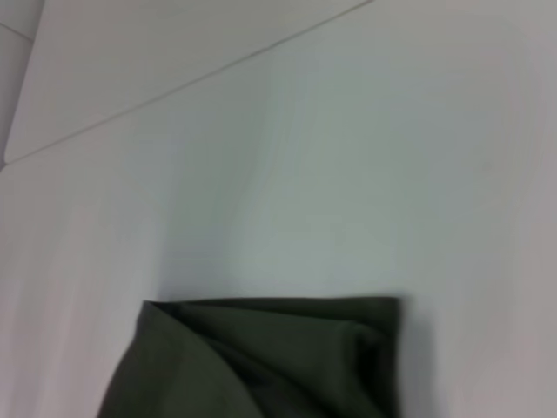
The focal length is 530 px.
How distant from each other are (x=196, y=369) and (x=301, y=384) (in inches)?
3.79

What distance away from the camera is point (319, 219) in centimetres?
36.1

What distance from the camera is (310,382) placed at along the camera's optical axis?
30.6cm

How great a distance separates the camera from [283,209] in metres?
0.39

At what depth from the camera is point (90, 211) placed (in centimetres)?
59.5

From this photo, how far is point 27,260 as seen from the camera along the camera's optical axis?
68.7 centimetres

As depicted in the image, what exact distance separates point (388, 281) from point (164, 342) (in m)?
0.19

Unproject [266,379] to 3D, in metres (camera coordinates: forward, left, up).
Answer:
(0.323, 0.010, -0.102)

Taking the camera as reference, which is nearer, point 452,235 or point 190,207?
point 452,235

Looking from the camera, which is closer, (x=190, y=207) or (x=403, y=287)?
(x=403, y=287)

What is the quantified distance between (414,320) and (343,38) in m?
0.23

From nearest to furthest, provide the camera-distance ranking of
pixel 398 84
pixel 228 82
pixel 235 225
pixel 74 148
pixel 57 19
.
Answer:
pixel 398 84, pixel 235 225, pixel 228 82, pixel 74 148, pixel 57 19

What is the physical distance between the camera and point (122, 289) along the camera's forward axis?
496mm

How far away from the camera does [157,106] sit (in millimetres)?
568

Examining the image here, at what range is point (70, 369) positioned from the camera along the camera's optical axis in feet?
1.72

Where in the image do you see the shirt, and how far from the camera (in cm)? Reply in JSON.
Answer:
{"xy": [287, 357], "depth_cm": 32.5}

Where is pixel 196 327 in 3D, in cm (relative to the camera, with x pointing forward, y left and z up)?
(39.2, 6.5, -8.6)

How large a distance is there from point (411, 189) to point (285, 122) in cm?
13.6
